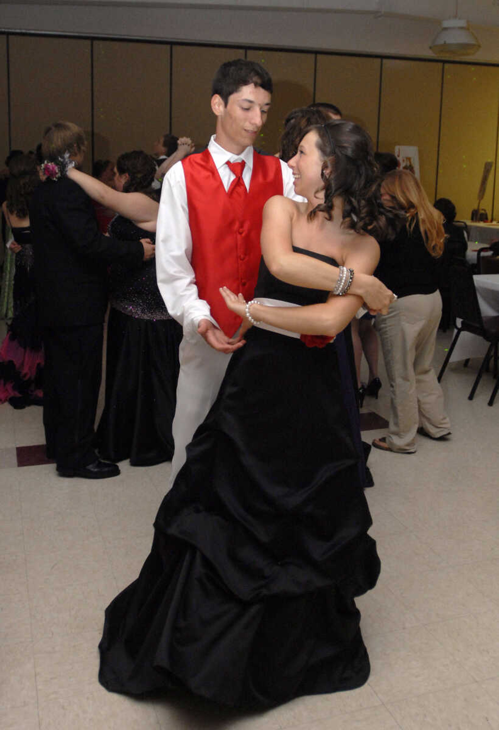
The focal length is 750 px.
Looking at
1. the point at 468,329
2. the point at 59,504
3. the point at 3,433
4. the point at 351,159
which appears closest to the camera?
the point at 351,159

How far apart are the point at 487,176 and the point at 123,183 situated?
8.31 m

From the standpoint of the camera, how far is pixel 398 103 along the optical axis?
10352 millimetres

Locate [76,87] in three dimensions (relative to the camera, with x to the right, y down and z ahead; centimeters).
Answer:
(-208, -333, 900)

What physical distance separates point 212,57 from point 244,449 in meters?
8.35

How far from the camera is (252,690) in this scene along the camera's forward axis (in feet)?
6.29

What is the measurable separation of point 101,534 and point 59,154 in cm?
163

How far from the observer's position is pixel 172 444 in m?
3.69

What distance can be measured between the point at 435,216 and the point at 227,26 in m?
6.27

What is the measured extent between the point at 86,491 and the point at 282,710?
167 cm

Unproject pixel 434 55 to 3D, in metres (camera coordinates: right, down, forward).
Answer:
(2.50, -4.18, 10.11)

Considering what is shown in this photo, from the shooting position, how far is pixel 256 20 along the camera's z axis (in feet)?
29.5

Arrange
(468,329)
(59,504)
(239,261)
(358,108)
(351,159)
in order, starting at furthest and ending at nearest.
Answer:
(358,108), (468,329), (59,504), (239,261), (351,159)

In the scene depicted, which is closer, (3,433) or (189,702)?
(189,702)

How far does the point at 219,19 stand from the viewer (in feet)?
29.3

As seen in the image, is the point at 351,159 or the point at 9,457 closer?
the point at 351,159

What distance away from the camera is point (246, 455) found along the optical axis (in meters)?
1.97

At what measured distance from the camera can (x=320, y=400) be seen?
201 centimetres

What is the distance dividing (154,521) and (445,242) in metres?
4.15

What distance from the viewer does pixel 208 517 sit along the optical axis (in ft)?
6.59

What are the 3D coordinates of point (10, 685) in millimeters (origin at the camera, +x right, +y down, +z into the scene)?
(-662, 889, 2074)

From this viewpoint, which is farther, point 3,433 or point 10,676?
point 3,433

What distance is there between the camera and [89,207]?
328 cm
